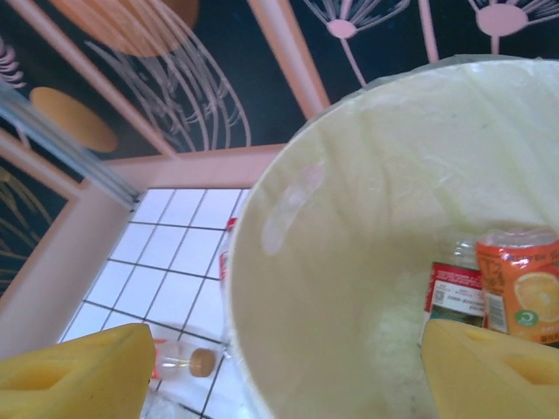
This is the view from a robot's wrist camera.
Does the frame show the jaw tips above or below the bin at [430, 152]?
below
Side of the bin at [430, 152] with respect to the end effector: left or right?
right
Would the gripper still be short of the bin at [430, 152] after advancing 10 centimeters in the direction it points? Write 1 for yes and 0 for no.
1
